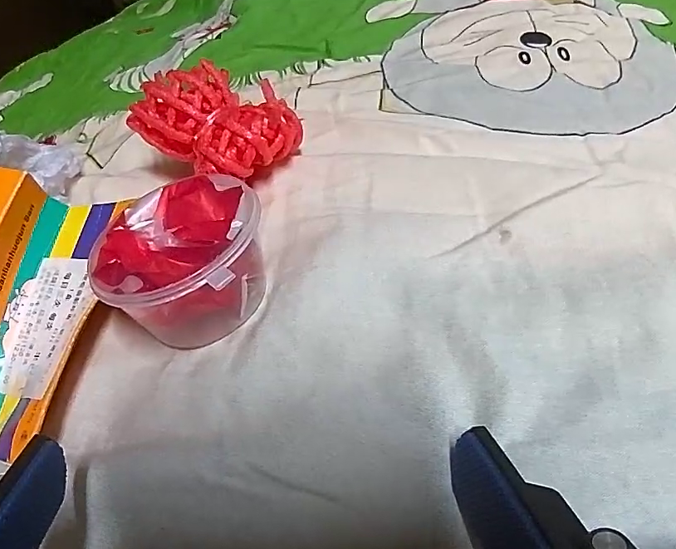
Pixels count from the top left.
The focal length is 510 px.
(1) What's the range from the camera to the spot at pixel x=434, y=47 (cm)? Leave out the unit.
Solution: 26.6
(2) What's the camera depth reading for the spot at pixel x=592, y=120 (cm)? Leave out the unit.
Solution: 18.9
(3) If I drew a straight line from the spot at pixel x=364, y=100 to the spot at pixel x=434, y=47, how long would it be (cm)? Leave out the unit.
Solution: 7.0
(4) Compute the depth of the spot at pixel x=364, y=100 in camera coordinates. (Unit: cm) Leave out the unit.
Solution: 23.4
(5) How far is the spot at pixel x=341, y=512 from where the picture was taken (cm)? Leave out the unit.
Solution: 10.5
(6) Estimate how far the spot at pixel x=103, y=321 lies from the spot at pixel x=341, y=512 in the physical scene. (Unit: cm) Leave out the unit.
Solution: 10.8
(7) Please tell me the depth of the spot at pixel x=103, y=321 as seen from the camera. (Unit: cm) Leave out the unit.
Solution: 16.4
